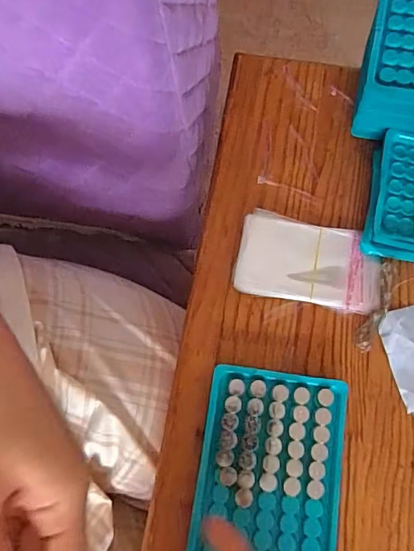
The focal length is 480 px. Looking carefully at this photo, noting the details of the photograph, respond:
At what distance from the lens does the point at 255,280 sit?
1.216ft

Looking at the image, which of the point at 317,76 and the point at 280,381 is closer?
the point at 280,381

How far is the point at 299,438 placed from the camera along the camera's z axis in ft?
1.080

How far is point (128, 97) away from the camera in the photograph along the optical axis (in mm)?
321

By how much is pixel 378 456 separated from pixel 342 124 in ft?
0.875

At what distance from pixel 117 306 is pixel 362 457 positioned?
0.723ft

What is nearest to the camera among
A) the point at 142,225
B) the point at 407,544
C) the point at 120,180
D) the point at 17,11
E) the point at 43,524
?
the point at 43,524

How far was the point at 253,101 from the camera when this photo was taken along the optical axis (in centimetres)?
41.0

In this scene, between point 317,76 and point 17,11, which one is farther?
point 317,76

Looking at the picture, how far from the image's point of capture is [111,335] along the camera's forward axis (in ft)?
1.269

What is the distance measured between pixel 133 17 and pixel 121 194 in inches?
7.19

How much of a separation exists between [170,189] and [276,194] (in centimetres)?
9.8

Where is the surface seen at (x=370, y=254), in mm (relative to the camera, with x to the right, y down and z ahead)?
(128, -17, 364)

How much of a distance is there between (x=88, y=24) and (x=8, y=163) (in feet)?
0.586

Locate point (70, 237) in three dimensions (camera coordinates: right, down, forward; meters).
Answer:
(-0.141, -0.041, 0.516)

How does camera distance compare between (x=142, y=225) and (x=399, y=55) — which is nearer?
(x=399, y=55)

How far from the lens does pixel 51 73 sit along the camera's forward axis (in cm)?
30.9

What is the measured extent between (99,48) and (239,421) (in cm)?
25.5

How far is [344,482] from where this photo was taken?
33.4 centimetres

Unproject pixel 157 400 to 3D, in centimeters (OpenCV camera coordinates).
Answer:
(-3.6, 9.2, 37.0)

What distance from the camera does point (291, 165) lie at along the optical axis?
0.395 meters

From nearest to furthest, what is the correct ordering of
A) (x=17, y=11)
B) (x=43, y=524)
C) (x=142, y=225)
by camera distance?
(x=43, y=524), (x=17, y=11), (x=142, y=225)

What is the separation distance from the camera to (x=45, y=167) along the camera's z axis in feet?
1.355
